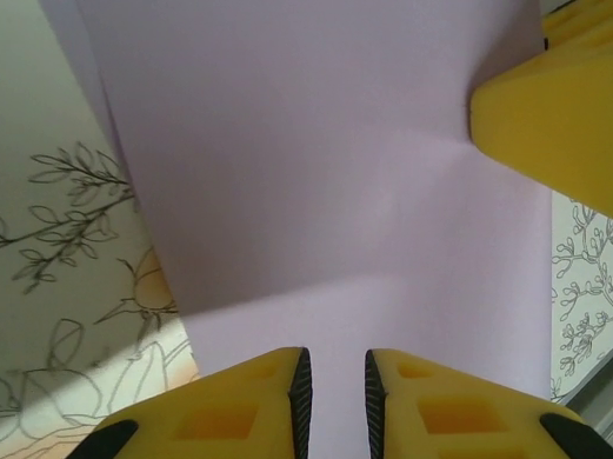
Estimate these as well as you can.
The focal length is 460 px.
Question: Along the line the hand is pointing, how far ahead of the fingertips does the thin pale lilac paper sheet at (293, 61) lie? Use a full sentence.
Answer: The along-axis distance from the fingertips to the thin pale lilac paper sheet at (293, 61) works out to 4.4 cm.

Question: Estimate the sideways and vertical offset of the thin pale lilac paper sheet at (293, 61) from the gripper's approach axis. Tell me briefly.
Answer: You'd move 1.1 cm to the left and 5.4 cm up.

